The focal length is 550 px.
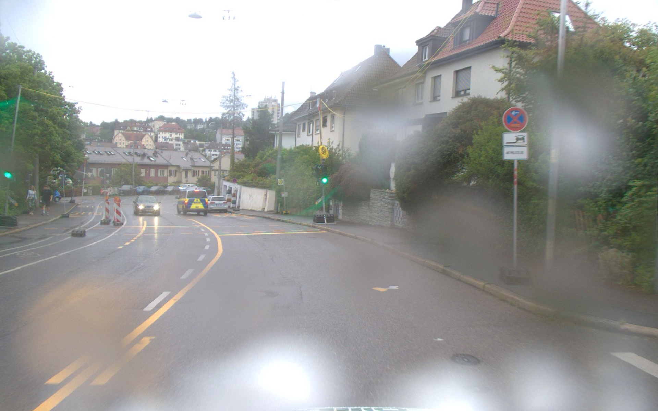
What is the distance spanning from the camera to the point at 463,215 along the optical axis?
1751 centimetres

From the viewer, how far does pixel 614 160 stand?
1055 centimetres

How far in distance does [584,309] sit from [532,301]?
0.84 m

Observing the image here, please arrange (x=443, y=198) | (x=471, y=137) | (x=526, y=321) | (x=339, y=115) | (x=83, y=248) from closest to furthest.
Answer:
(x=526, y=321) → (x=83, y=248) → (x=471, y=137) → (x=443, y=198) → (x=339, y=115)

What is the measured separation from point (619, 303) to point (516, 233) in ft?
22.5

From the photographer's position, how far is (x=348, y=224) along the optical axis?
89.9 ft

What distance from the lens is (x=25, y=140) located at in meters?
36.3

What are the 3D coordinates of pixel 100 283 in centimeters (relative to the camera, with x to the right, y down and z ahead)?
(-426, 141, 1009)

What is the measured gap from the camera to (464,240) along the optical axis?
56.9 ft

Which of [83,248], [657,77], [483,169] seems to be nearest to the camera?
[657,77]

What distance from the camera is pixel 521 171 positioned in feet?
44.7

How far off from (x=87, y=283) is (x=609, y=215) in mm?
9920

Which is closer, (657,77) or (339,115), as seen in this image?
(657,77)

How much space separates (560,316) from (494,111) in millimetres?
12645

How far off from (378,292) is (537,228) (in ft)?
19.9

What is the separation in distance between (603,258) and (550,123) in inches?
182

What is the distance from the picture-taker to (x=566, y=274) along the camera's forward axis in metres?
10.6

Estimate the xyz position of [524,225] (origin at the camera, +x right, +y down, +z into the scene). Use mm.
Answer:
(4797, 555, 13959)

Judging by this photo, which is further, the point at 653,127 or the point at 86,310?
the point at 653,127

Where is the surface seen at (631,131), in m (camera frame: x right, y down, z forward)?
(6.21, -1.40, 11.56)

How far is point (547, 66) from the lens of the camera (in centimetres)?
1412

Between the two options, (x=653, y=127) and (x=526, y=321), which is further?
(x=653, y=127)

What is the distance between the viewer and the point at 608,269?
10.1 m
